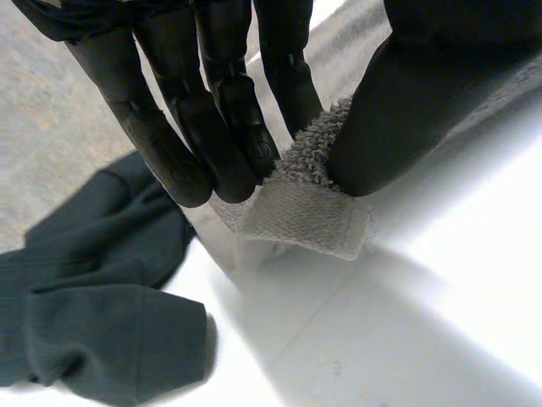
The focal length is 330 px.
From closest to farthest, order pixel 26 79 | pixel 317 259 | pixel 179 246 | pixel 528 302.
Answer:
pixel 528 302 → pixel 317 259 → pixel 179 246 → pixel 26 79

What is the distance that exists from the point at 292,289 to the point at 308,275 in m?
0.012

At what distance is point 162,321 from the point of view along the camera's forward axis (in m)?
0.172

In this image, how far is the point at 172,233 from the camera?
265 mm

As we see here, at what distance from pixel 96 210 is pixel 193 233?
7.5cm

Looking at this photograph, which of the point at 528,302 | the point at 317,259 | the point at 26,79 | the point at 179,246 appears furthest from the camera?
the point at 26,79

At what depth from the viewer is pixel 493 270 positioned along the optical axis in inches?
5.69

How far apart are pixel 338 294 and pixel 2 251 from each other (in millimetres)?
618

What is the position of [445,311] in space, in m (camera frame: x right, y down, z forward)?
(0.074, 0.045, 0.142)

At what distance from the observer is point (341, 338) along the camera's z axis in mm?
153

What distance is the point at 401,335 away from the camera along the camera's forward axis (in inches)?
5.62

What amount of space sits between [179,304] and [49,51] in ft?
1.728

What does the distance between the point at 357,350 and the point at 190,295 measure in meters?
0.117

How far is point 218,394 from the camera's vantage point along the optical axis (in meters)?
0.162

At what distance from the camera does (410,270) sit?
0.522 feet

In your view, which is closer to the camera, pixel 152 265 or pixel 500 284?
pixel 500 284

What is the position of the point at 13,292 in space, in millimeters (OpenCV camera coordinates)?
(-176, 58, 224)

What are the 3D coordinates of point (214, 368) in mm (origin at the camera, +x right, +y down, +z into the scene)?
(-30, 85, 173)

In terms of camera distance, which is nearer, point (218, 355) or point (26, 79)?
point (218, 355)

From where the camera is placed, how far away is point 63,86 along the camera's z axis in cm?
52.9

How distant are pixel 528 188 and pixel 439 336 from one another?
8.9 cm

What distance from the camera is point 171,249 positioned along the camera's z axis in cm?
25.8

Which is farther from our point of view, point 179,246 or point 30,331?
point 179,246
